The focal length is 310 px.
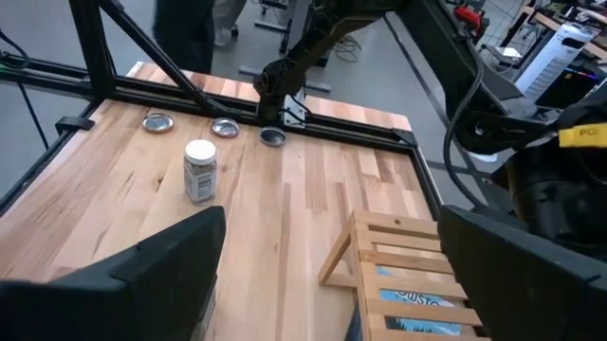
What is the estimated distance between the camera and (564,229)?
23.0cm

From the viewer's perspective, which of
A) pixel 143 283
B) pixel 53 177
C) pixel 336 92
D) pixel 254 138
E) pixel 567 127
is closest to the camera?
pixel 143 283

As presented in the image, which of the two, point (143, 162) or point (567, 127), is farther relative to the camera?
point (143, 162)

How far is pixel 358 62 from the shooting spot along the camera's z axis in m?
2.92

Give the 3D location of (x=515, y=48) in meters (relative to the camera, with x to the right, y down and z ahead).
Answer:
(2.647, -1.486, 3.784)

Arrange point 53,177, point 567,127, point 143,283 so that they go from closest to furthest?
1. point 143,283
2. point 567,127
3. point 53,177

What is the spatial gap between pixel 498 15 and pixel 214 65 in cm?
402.5

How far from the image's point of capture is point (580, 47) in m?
1.69

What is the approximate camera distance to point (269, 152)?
0.67 meters

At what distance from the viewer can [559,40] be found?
1.72 m

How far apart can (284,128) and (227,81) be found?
0.23 m

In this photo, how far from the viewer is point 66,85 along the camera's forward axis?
64.9cm

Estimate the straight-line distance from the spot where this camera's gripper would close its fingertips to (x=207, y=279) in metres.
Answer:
0.04

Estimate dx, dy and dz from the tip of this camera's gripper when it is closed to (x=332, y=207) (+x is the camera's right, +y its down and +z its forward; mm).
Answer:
(49, 57, 488)

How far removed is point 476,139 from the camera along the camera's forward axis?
0.31 metres

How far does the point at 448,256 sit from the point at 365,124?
0.72 meters

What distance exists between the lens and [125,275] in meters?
0.06

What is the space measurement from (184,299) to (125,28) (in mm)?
641

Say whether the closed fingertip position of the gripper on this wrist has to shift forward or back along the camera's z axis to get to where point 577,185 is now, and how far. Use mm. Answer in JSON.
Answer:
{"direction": "forward", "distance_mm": 139}

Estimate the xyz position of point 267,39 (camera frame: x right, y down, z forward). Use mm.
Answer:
(-311, -1205, 2864)

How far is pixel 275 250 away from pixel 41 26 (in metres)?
2.50

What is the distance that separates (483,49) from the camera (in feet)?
12.24

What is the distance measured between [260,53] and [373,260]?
2.58 meters

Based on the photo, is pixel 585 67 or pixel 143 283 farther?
pixel 585 67

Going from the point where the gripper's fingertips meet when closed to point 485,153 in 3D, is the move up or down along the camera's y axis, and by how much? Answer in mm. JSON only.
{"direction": "up", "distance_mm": 34}

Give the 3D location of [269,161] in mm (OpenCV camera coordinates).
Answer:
(-66, -15, 648)

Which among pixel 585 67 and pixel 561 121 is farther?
pixel 585 67
